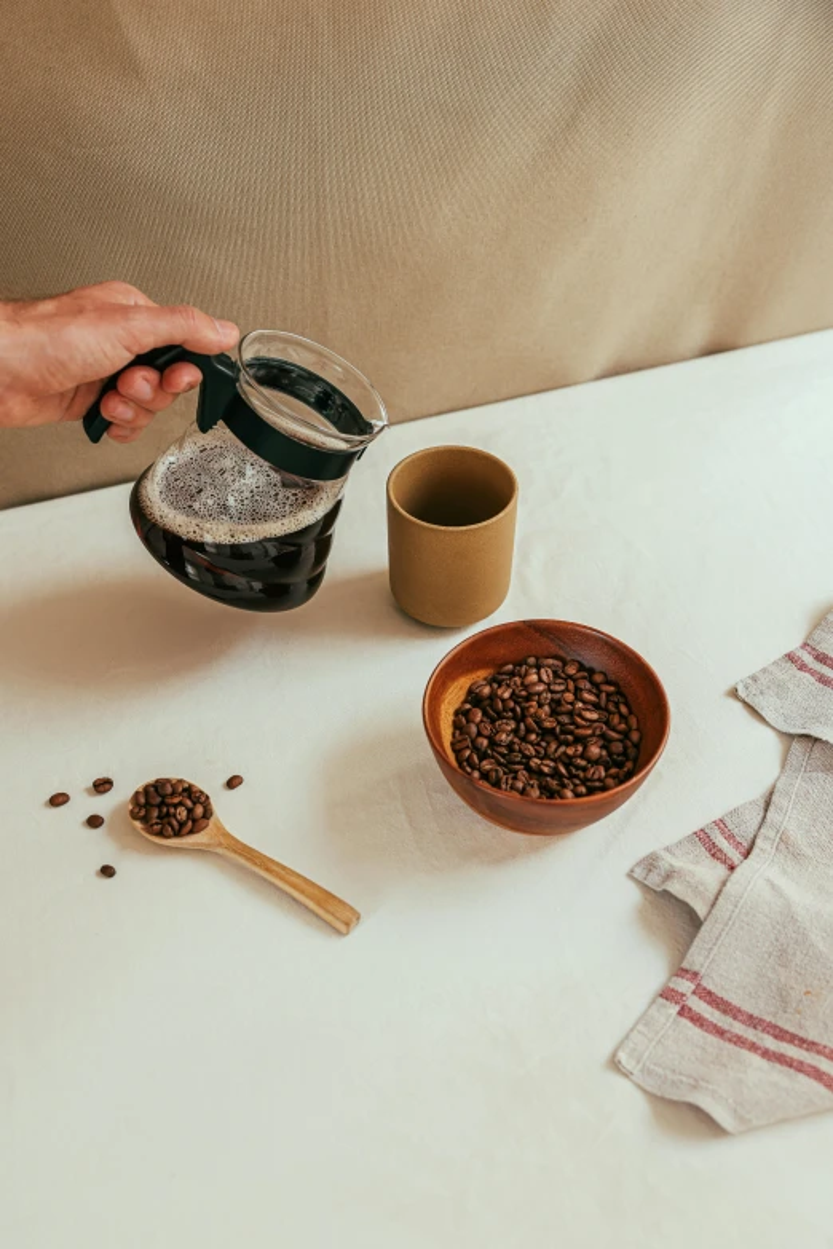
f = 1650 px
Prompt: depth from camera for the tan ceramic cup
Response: 92.0 centimeters

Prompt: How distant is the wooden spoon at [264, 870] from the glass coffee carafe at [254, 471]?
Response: 21.8 centimeters

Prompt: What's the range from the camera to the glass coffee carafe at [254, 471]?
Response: 90.6 centimeters

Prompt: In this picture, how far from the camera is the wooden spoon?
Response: 85.1 centimeters

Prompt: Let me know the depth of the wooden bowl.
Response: 91.8 centimeters

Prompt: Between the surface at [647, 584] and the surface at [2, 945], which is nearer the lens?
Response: the surface at [2, 945]

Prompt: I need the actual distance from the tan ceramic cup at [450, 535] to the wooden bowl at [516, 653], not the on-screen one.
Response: 7.5 centimeters

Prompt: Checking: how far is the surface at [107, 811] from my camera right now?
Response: 88.8 centimeters

